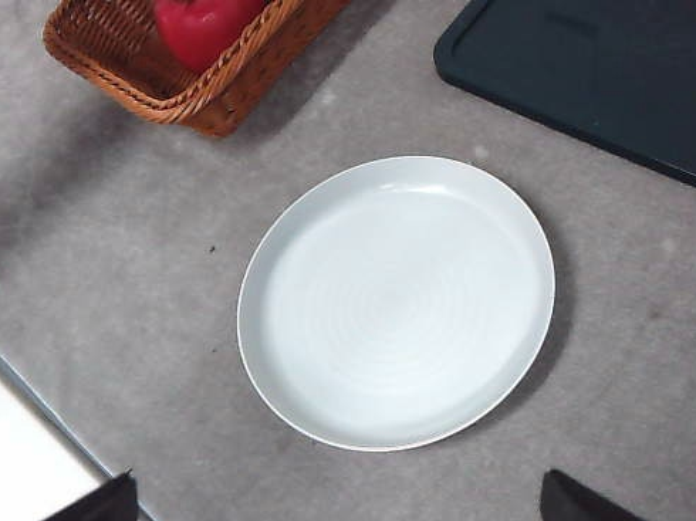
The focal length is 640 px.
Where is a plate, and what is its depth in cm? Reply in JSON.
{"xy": [257, 256], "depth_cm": 40.5}
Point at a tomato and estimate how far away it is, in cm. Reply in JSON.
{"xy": [203, 26], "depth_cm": 44.5}
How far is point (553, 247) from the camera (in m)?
0.365
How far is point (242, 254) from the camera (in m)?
0.434
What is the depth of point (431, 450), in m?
0.343
